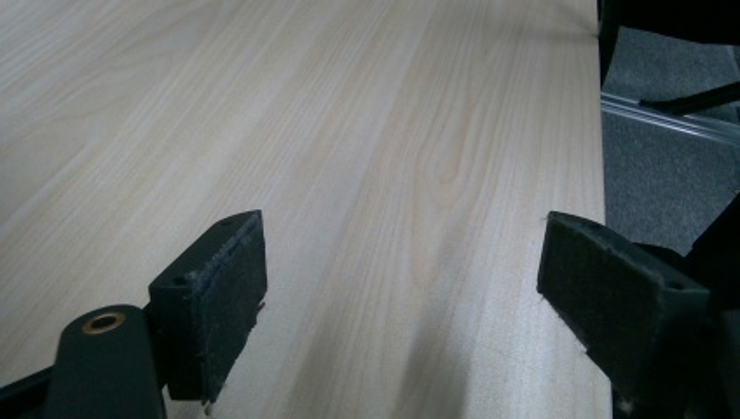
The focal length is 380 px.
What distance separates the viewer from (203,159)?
0.170m

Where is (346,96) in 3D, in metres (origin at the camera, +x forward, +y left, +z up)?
(0.199, 0.013, 0.059)

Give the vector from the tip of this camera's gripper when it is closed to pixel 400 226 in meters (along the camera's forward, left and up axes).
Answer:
(0.044, -0.003, 0.001)

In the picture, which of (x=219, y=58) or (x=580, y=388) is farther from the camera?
(x=219, y=58)

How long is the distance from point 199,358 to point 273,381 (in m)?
0.062

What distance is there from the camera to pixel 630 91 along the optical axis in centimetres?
134.2

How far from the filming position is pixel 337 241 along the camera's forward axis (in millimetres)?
152

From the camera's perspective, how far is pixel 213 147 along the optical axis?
175 mm

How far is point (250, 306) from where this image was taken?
0.291 feet

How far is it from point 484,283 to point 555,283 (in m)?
0.056

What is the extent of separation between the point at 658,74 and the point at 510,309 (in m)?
1.725

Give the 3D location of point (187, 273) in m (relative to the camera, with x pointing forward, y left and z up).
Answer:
(0.068, 0.033, -0.011)

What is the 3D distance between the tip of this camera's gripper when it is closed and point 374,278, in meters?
0.037

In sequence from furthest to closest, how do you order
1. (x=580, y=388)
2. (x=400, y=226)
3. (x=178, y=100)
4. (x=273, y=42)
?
(x=273, y=42) → (x=178, y=100) → (x=400, y=226) → (x=580, y=388)

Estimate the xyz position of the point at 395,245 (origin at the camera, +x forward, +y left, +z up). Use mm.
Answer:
(152, -10, -14)

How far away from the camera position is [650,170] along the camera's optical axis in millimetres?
1127

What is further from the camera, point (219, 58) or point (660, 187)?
point (660, 187)

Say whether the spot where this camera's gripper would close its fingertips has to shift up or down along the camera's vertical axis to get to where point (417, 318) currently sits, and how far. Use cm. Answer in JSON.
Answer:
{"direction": "down", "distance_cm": 3.2}

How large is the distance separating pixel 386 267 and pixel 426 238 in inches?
0.85

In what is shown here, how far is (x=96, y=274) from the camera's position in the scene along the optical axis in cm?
13.8

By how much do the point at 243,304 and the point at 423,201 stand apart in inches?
3.87

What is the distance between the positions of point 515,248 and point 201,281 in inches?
4.92

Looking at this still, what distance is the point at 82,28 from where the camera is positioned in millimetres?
217

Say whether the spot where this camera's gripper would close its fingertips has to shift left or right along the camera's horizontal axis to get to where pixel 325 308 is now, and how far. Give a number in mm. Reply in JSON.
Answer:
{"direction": "left", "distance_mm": 26}

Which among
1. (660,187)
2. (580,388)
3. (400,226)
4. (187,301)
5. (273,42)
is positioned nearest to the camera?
(187,301)

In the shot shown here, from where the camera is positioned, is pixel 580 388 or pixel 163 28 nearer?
pixel 580 388

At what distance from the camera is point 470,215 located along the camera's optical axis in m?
0.162
